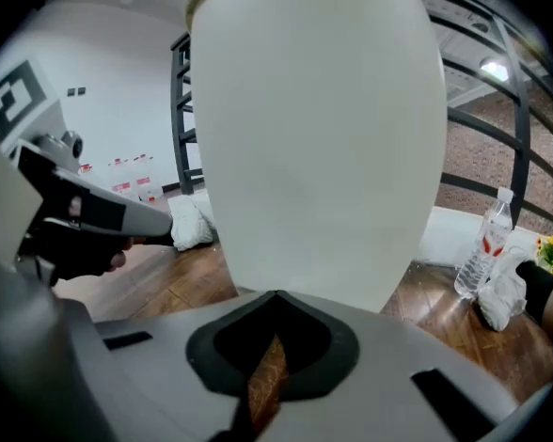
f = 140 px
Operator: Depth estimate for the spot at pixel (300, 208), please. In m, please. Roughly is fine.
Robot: approximately 0.09 m
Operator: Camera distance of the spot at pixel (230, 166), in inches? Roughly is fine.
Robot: approximately 4 in
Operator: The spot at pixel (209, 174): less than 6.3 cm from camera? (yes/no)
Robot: no
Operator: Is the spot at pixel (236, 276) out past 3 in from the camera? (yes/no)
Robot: yes
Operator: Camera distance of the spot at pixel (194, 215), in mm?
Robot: approximately 376 mm
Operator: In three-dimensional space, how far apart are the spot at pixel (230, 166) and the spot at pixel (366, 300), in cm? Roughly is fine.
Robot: approximately 15 cm
